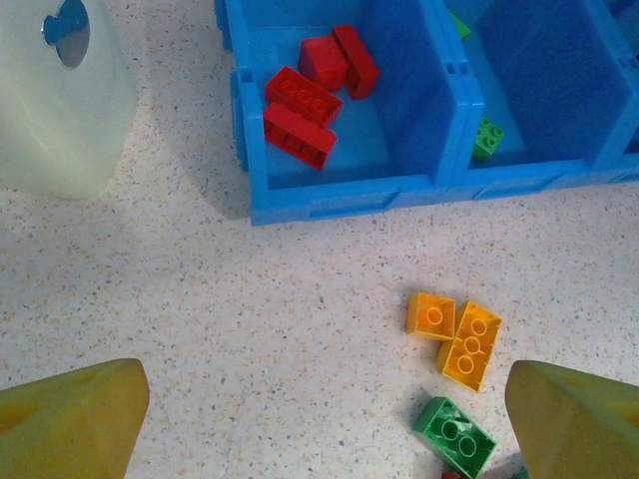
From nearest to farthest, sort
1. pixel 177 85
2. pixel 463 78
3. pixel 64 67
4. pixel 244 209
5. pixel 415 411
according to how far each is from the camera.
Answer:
1. pixel 64 67
2. pixel 463 78
3. pixel 415 411
4. pixel 244 209
5. pixel 177 85

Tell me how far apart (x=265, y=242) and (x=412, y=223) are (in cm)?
13.3

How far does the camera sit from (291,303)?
30.7 cm

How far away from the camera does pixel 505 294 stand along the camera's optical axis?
0.342 meters

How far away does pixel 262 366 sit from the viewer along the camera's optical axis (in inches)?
11.32

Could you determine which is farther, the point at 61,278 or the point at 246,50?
the point at 61,278

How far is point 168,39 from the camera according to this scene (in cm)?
37.4

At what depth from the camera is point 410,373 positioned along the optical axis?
0.304m

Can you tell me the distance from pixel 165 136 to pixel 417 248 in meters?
0.243

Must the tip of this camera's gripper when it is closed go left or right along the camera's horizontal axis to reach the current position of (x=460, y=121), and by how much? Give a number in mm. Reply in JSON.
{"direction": "right", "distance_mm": 96}

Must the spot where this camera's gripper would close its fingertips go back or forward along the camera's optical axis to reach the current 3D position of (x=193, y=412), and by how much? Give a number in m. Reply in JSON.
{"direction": "forward", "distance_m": 0.176}

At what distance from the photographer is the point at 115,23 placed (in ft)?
1.215

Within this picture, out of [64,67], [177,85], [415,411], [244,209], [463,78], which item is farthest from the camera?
[177,85]

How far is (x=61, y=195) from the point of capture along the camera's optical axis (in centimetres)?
29.4

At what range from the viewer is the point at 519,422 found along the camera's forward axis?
0.088m

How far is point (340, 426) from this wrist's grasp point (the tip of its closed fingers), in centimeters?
21.6

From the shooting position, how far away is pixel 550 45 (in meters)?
0.358

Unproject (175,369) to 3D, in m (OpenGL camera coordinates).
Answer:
(-0.103, -0.094, -0.277)

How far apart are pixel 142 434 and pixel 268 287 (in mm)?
132

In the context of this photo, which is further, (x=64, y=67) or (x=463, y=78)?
(x=463, y=78)

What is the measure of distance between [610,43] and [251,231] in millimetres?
330

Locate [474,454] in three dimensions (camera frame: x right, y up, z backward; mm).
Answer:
(111, -154, -275)

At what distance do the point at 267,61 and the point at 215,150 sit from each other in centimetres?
11.0

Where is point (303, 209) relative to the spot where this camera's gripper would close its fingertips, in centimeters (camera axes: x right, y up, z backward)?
(-1.3, 5.6, -18.9)

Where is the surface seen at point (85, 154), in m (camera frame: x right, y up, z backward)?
(-0.164, 0.060, -0.270)

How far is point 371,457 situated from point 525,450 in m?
0.223

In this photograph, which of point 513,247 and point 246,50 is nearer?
point 246,50
